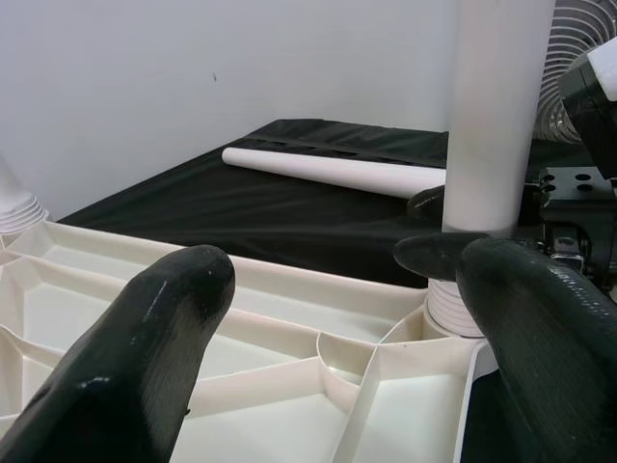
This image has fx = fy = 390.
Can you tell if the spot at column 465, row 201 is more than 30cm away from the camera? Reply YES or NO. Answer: NO
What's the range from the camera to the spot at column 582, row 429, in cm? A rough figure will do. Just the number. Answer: 6
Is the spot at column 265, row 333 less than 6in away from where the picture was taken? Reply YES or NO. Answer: NO
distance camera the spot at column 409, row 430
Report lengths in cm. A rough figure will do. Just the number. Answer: 21
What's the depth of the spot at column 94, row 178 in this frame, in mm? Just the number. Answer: 514
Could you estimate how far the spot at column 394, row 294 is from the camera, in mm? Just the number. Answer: 272
